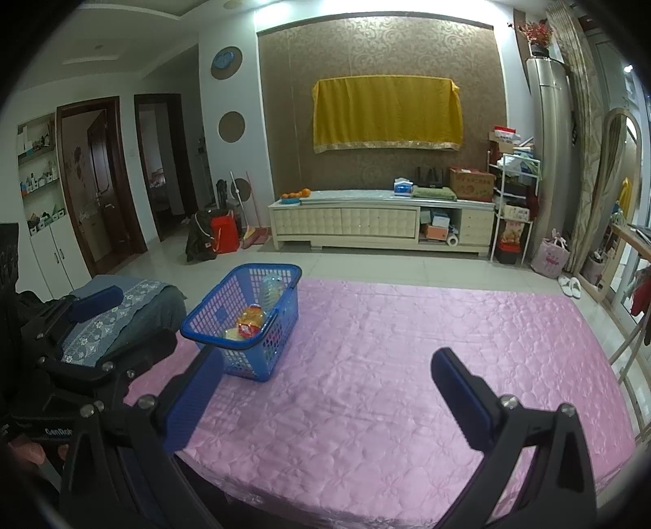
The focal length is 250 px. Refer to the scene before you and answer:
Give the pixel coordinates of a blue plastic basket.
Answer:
(285, 318)

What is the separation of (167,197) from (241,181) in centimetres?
223.6

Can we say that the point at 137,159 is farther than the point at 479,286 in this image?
Yes

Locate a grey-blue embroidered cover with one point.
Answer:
[122, 309]

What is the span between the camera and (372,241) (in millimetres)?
1771

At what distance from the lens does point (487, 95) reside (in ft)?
4.034

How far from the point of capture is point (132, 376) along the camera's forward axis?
3.23 inches

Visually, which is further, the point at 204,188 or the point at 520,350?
the point at 204,188

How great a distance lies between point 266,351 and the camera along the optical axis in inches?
15.58

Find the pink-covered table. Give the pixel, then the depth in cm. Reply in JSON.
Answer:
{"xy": [407, 346], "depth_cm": 48.0}

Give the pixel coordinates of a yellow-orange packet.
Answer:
(252, 320)

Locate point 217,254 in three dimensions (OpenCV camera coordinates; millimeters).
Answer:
(-965, -188, 2043)

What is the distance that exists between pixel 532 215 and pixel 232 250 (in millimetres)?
2414

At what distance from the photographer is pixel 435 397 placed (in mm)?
363

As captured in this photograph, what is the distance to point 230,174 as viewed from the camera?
6.747ft

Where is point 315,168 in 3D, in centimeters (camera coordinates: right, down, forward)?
(-9.3, -89.2, 194.0)

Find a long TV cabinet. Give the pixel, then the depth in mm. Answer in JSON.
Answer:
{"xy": [383, 224], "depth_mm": 1692}

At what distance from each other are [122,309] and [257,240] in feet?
5.299

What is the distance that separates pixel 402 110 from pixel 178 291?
1803 mm

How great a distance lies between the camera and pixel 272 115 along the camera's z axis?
5.773 ft

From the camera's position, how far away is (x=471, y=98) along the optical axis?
4.242 feet

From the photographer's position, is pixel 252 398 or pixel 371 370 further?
pixel 371 370

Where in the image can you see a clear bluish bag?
[271,287]
